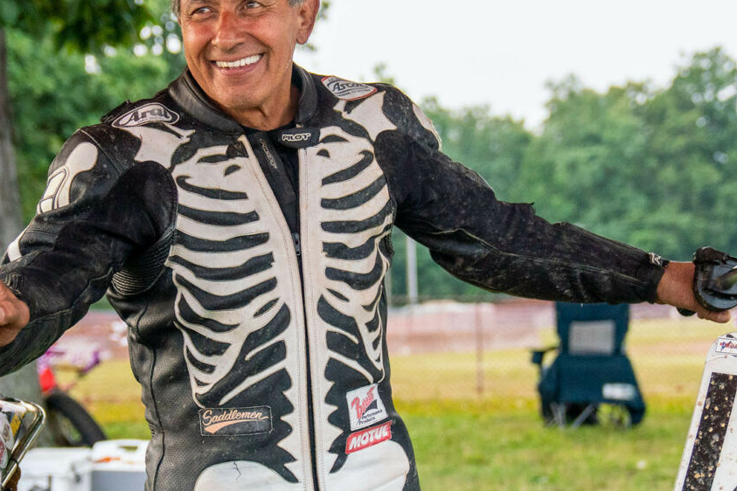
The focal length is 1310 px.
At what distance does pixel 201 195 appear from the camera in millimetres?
2301

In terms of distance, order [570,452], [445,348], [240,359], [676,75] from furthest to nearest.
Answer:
[676,75] → [445,348] → [570,452] → [240,359]

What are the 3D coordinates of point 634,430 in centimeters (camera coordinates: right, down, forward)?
(227, 159, 1134)

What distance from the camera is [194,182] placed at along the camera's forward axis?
2307 mm

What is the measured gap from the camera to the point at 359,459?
230cm

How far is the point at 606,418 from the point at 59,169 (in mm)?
10378

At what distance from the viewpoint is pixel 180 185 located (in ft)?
7.55

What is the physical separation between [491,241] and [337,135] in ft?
1.31

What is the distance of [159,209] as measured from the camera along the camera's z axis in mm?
2277

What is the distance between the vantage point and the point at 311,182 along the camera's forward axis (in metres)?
2.37

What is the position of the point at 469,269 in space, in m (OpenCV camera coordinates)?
(0.20, 0.05, 2.69)

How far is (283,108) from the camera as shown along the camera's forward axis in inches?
97.2

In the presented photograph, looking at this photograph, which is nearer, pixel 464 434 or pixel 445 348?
pixel 464 434

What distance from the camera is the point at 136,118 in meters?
2.37

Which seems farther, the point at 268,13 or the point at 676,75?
the point at 676,75

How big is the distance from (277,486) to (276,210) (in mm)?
483

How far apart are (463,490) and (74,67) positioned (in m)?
16.2

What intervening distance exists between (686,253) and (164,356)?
50.7 m

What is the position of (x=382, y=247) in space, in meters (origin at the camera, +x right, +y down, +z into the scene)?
(0.03, 0.00, 2.47)

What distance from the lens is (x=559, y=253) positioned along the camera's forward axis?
2619mm

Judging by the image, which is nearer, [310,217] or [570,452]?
[310,217]

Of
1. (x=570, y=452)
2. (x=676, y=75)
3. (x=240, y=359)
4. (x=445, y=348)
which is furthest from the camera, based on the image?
(x=676, y=75)

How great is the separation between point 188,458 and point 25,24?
6046 mm
